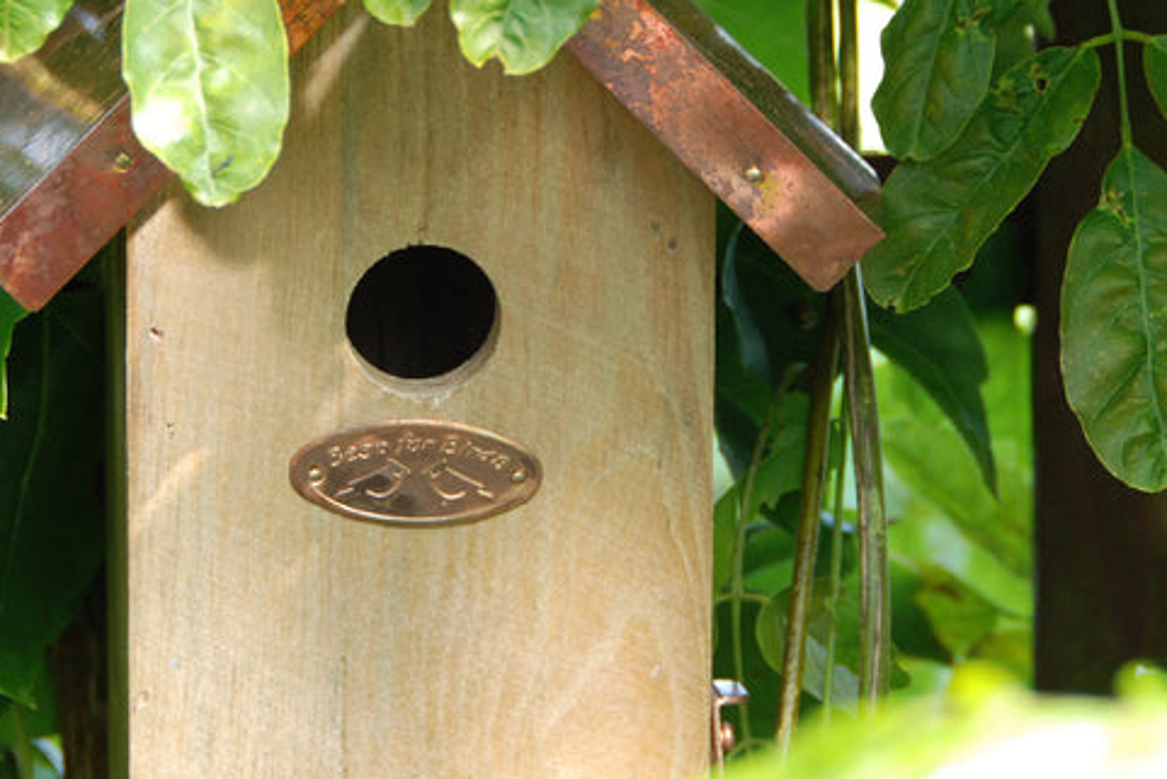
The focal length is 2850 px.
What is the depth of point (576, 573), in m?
0.545
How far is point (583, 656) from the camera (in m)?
0.548
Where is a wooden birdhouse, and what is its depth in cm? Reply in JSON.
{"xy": [416, 462], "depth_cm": 53.1}
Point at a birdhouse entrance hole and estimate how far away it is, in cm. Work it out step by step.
Location: (423, 316)
Endpoints: (348, 336), (498, 299)
Size in the image = √((498 − 348)² + (336 − 299)²) = 154 px
Physical size ≈ 3.6 cm
Depth = focal length × physical size ÷ size in the image = 2850 × 3.6 ÷ 154 = 66.6 cm
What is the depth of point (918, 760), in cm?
30.7
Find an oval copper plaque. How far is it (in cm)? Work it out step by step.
Location: (416, 474)
Endpoints: (289, 472), (539, 474)
Size in the image = √((539 − 289)² + (474 − 472)²) = 250 px
Physical size ≈ 4.7 cm
Depth = focal length × physical size ÷ size in the image = 2850 × 4.7 ÷ 250 = 53.6 cm
